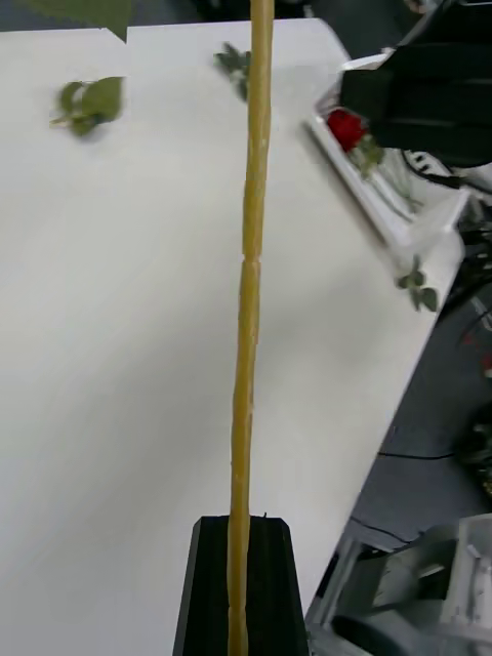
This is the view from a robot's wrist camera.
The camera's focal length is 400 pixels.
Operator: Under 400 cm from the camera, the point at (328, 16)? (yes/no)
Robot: yes
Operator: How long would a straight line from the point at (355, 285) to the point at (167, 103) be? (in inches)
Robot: I'd say 16.6 in.
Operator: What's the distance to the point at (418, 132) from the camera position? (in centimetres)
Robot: 28.9 cm, roughly.
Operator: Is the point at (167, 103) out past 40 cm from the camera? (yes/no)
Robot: yes
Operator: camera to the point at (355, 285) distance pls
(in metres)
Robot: It's roughly 0.721 m from the lens.
